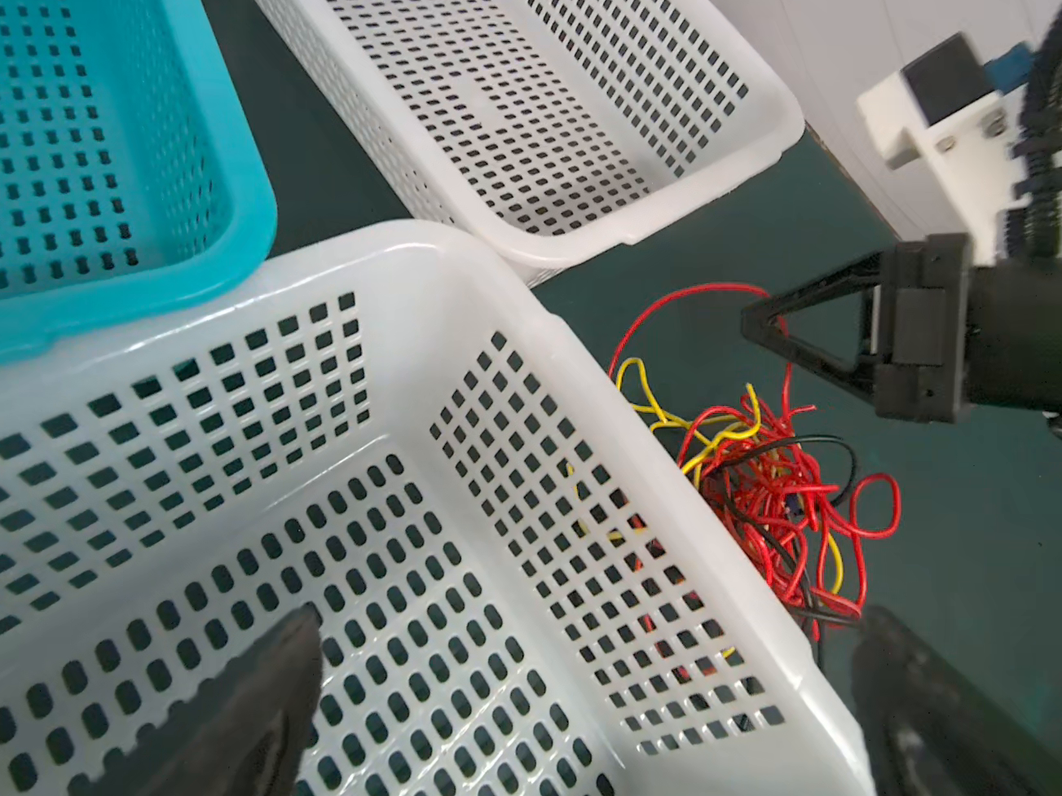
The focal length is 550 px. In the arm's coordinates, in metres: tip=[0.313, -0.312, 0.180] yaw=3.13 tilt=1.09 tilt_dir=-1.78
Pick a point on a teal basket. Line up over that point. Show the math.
Teal basket: at (41, 193)
Spot straight below the gripper: (429, 691)
Offset right in the image ~ -0.212 m
Offset up in the image ~ 0.190 m
Image right, in the arm's axes = (cos(yaw), sin(yaw)) = (cos(3.13), sin(3.13)) = (-1.000, 0.012)
Image up, in the arm's axes = (-sin(yaw), cos(yaw)) = (-0.012, -1.000)
Move = offset right * image right + offset up * image up = -0.212 * (-1.000, 0.012) + 0.190 * (-0.012, -1.000) = (0.210, -0.193) m
Target = tip + move = (0.313, -0.312) + (0.210, -0.193) = (0.523, -0.505) m
Length of the move = sqrt(0.210**2 + (-0.193)**2) = 0.285 m
Already lined up (within 0.02 m)? 0.285 >= 0.02, so no
